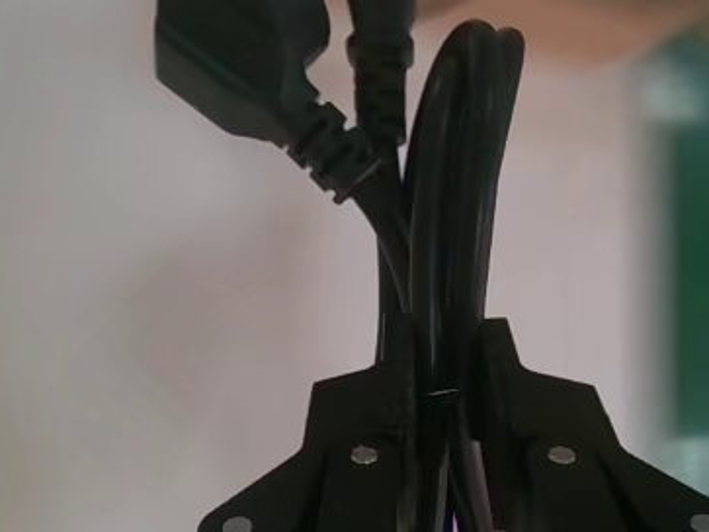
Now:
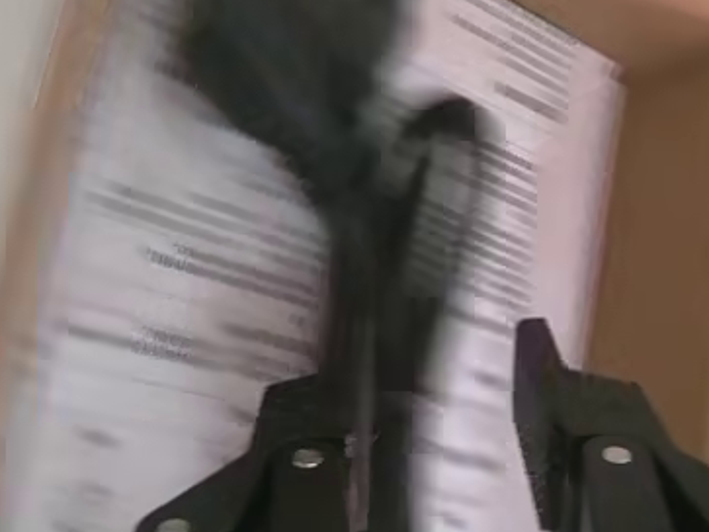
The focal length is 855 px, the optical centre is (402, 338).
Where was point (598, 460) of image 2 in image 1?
on the gripper
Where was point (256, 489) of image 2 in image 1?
on the gripper
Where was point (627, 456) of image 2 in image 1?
on the gripper
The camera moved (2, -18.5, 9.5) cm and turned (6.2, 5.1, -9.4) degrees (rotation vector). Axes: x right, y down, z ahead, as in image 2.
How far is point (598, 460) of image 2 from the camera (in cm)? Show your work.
Same point in image 1: it moves with the camera, so can't triangulate
Estimated depth ~ 10.4 cm
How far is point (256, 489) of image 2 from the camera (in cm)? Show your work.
Same point in image 1: it moves with the camera, so can't triangulate
Estimated depth ~ 10.2 cm
